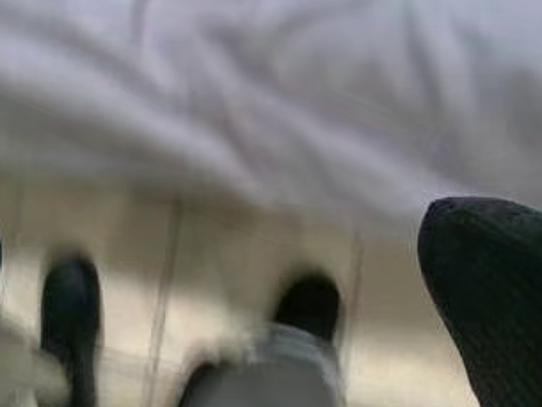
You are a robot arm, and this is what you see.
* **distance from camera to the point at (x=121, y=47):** 0.280 meters
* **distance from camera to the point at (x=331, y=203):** 0.332 meters
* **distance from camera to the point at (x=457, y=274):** 0.099 meters
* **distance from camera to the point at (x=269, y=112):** 0.288 meters
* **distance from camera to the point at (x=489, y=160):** 0.303 meters
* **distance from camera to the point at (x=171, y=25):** 0.272 meters
